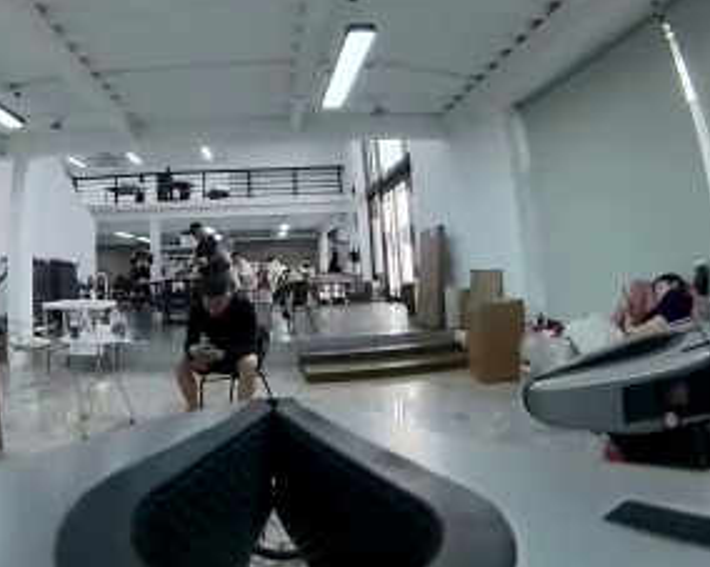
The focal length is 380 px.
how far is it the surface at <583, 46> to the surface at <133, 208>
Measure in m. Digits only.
5.05

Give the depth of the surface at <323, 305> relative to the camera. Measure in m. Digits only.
5.28

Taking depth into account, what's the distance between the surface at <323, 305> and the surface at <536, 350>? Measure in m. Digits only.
2.87

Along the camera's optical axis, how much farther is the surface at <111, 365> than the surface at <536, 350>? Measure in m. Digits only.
0.60

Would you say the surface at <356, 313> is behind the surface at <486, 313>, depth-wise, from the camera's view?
Yep.

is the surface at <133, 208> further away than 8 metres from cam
Nope.

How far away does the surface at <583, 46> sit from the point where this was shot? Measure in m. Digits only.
2.48

